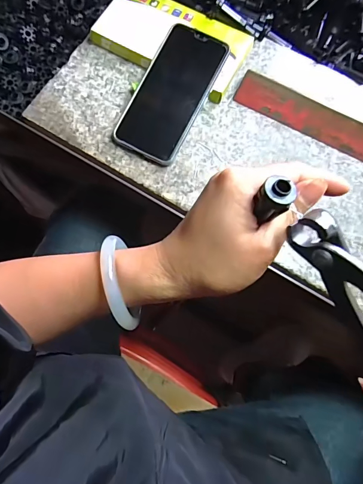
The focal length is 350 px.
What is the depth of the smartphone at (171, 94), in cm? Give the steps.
Opposite edges: (203, 33), (139, 154)
Physical size parallel to the image plane ≈ 15.4 cm
Size in the image = √((203 - 139)² + (154 - 33)²) = 137 px
Distance = focal length · physical size / size in the image = 350 · 15.4 / 137 = 39.3 cm
